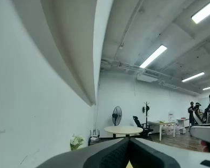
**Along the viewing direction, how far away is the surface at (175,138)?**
201.7 cm.

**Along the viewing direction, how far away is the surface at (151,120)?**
324.0 cm.

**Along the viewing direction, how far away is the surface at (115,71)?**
385.4 cm.

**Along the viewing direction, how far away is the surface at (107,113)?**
322.3 cm.

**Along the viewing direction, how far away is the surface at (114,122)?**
282.7 cm.

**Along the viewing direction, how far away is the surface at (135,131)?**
140.4 cm.

